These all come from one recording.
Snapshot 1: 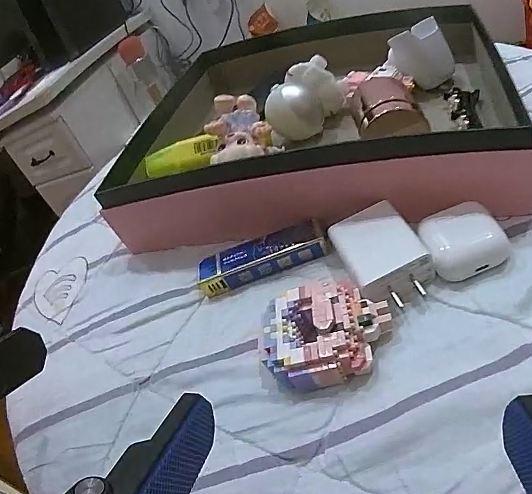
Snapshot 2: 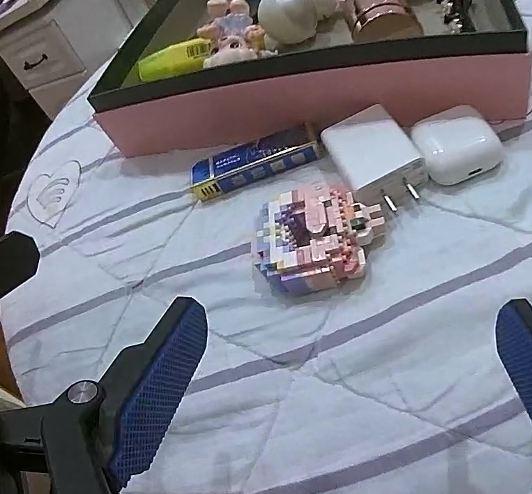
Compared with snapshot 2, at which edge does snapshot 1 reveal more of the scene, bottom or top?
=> top
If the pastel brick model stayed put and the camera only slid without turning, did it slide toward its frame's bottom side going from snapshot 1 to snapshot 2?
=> yes
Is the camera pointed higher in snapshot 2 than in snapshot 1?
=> no
